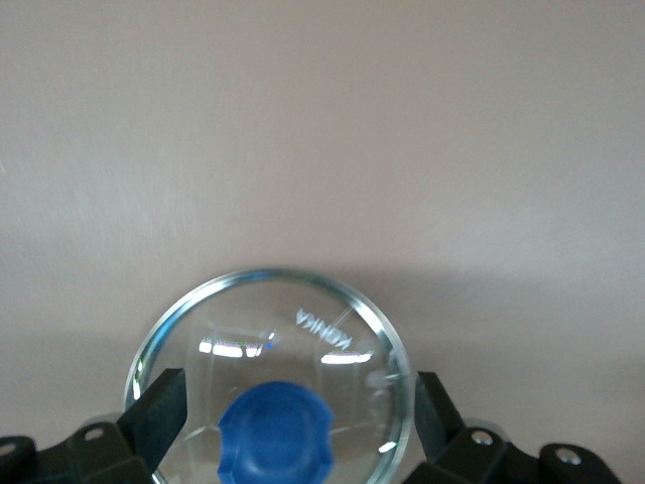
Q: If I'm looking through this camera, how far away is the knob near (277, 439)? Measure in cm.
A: I'd say 18.3 centimetres.
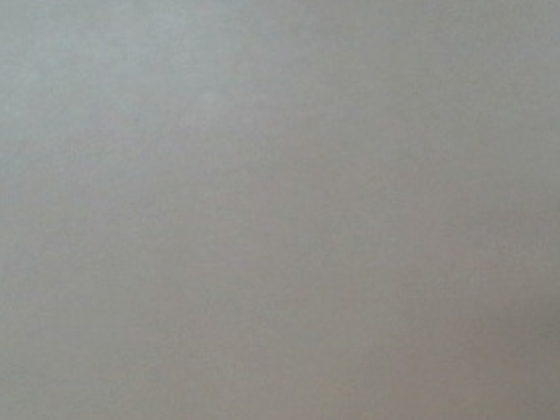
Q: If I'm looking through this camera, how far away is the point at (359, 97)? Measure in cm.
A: I'd say 60.8 centimetres.
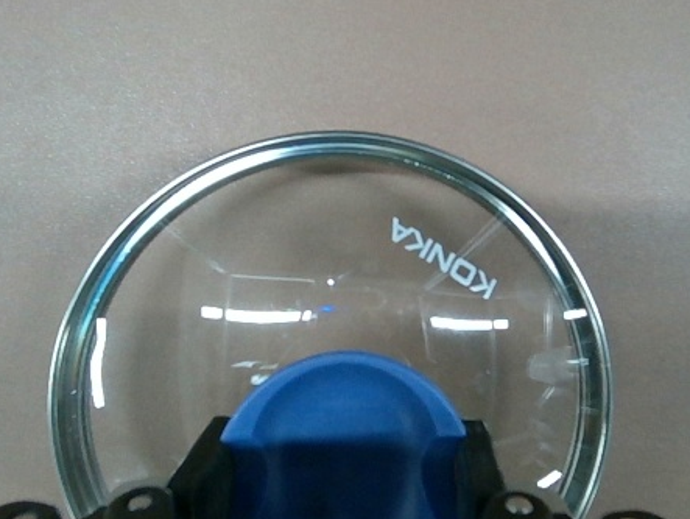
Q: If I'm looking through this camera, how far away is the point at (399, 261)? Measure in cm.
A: I'd say 20.9 centimetres.
